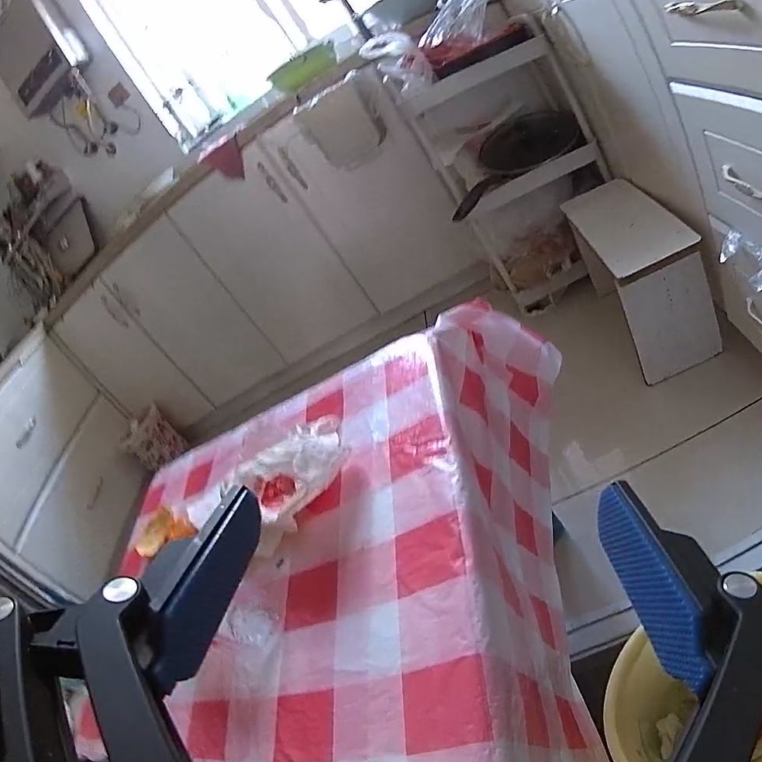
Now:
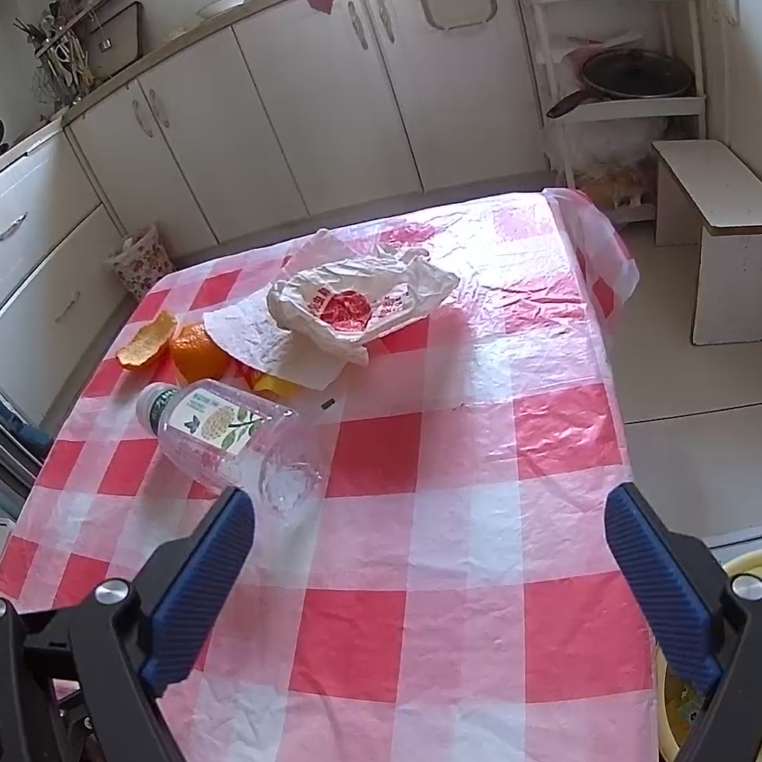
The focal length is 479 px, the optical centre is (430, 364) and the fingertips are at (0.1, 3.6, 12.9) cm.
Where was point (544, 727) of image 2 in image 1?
out of view
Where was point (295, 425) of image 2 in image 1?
[260, 583]
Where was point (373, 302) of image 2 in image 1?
[296, 479]
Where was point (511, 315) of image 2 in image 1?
[395, 464]
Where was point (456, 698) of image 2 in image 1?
[366, 754]
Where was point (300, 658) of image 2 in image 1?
[277, 740]
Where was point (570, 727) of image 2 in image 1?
out of view
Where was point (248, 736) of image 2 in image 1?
out of view
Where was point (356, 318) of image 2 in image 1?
[287, 494]
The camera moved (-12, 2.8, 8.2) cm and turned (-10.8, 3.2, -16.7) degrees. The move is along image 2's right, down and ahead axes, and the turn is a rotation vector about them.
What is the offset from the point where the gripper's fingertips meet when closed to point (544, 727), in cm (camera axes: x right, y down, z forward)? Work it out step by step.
In image 1: out of view, so can't triangulate
Estimated depth ≈ 14.4 cm
Right of the camera ≈ 4.5 cm
Down from the camera ≈ 14.3 cm
From the fingertips = (right, down, depth) - fingertips = (4.5, 14.3, 14.4) - (0.1, 3.6, 12.9) = (4.4, 10.7, 1.5) cm
Between the fingers? no
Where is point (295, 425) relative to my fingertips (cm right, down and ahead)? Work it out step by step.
In image 1: (260, 583)
Lens distortion: too large to triangulate
Estimated depth ≈ 25.0 cm
Right of the camera ≈ -7.3 cm
Down from the camera ≈ 3.3 cm
From the fingertips = (right, down, depth) - fingertips = (-7.3, 3.3, 25.0) - (0.1, 3.6, 12.9) = (-7.4, -0.3, 12.1) cm
Between the fingers? no
